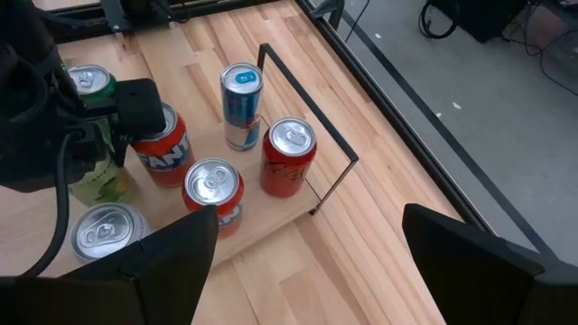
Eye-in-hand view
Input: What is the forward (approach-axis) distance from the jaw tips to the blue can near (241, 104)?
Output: about 272 millimeters
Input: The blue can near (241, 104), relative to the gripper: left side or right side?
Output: left
